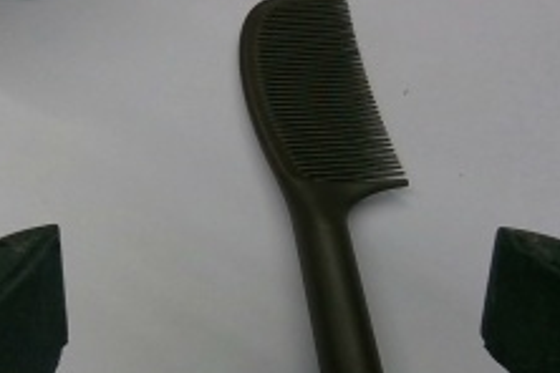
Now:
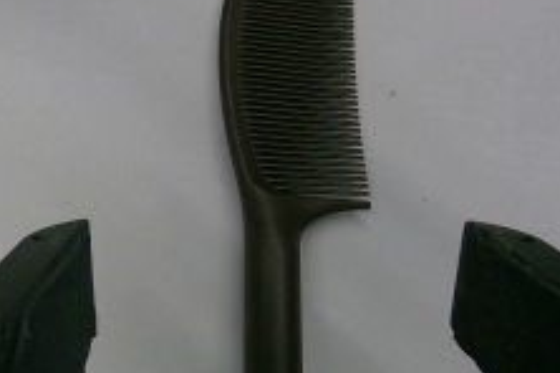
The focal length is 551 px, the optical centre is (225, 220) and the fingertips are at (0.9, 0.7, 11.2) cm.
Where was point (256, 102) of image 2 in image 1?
[281, 111]
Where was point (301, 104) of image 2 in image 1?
[324, 109]
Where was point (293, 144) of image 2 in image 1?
[323, 141]
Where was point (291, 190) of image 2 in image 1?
[329, 177]
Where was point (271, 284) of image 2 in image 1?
[326, 259]
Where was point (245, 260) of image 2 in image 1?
[298, 247]
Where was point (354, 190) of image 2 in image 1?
[389, 171]
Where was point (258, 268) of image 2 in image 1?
[311, 250]
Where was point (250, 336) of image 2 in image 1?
[315, 313]
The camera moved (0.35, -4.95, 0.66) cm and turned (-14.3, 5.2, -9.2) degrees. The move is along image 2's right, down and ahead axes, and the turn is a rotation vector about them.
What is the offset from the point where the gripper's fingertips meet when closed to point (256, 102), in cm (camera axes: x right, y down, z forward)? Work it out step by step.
Same point in image 1: (281, 111)
Lens distortion: small
With the camera's turn undone = (281, 111) rotated by (14.3, -5.2, 9.2) degrees = (263, -33)
Parallax in y = -33 − 102 = -135 px
Pixels from centre = -33 − 220 = -253 px
Depth = (focal length × move down − pixels from centre × move ahead) / parallax = (551 × (-4.95) − (-253) × 0.66) / (-135) = (-2727.45 − (-166.98)) / (-135) = -2560.47 / (-135) = 19.0 cm
Right of the camera = (x − centre x) × depth / focal length = (256 − 225) × 19.0 / 551 = 1.1 cm
Down from the camera = (y − centre y) × depth / focal length = (102 − 220) × 19.0 / 551 = -4.1 cm
From the fingertips = (right, down, depth) − fingertips = (1.1, -4.1, 19.0) − (0.9, 0.7, 11.2) = (0.2, -4.8, 7.8) cm
If I closed now, would that point be between the fingertips? no
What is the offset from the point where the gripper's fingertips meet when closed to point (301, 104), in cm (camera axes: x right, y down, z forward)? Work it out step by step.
Same point in image 1: (324, 109)
Lens distortion: small
With the camera's turn undone = (324, 109) rotated by (14.3, -5.2, 9.2) degrees = (308, -27)
Parallax in y = -27 − 104 = -131 px
Pixels from centre = -27 − 220 = -247 px
Depth = (focal length × move down − pixels from centre × move ahead) / parallax = (551 × (-4.95) − (-247) × 0.66) / (-131) = (-2727.45 − (-163.02)) / (-131) = -2564.43 / (-131) = 19.6 cm
Right of the camera = (x − centre x) × depth / focal length = (301 − 225) × 19.6 / 551 = 2.7 cm
Down from the camera = (y − centre y) × depth / focal length = (104 − 220) × 19.6 / 551 = -4.1 cm
From the fingertips = (right, down, depth) − fingertips = (2.7, -4.1, 19.6) − (0.9, 0.7, 11.2) = (1.8, -4.8, 8.4) cm
If I closed now, would that point be between the fingertips? no
